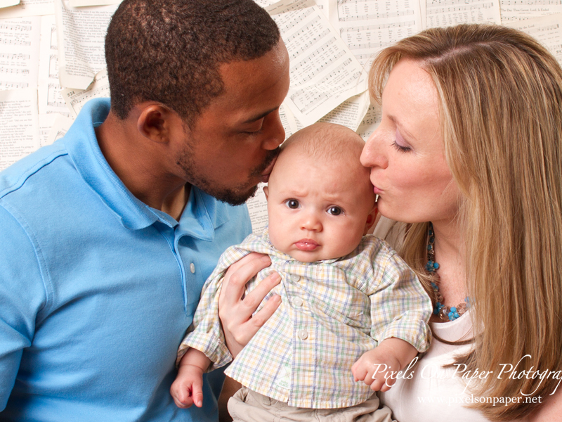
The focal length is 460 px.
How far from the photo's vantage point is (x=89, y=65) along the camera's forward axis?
2.37 metres

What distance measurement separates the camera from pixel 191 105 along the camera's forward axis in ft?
4.14

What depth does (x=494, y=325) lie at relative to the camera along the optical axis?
125cm

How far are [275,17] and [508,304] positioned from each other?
184cm

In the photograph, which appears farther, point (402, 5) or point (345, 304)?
point (402, 5)

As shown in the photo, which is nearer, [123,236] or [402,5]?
[123,236]

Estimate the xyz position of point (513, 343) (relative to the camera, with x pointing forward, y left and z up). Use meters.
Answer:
(1.27, -0.66, -0.37)

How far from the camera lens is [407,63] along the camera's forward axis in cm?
131

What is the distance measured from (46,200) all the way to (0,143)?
147 cm

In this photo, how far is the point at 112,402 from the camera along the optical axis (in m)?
1.30

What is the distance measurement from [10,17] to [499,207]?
8.03ft

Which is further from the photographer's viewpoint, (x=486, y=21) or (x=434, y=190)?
(x=486, y=21)

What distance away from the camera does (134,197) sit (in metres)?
1.30

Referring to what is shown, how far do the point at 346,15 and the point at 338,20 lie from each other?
0.15 ft

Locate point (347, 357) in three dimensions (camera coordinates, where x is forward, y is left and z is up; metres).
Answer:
(1.26, -0.18, -0.41)

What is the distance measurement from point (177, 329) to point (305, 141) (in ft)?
2.22

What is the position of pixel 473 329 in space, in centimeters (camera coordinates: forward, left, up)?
(133, -57, -35)

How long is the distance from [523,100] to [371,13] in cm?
143

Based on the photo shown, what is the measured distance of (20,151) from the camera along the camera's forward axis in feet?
7.78

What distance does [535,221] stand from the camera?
124cm

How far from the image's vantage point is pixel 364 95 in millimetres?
2403
